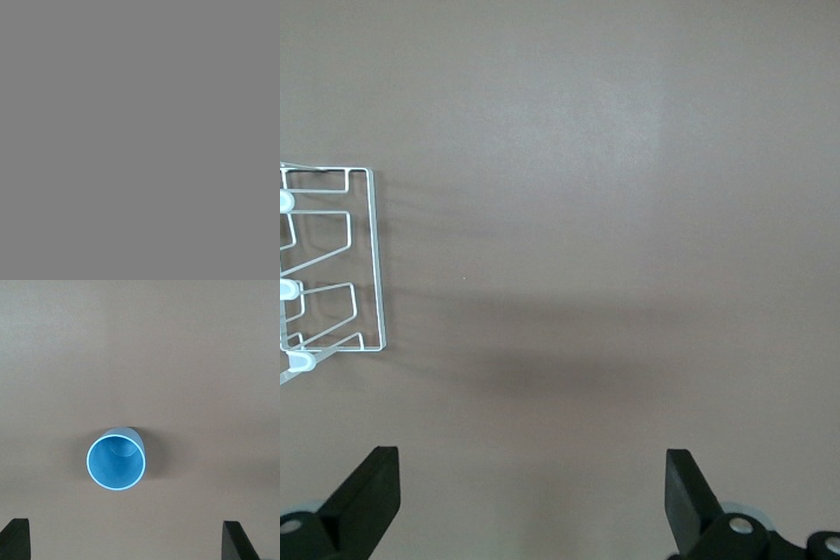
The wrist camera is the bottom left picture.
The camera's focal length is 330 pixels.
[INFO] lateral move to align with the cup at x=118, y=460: left: 3.7 centimeters
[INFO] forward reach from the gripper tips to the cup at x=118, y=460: 35.7 centimeters
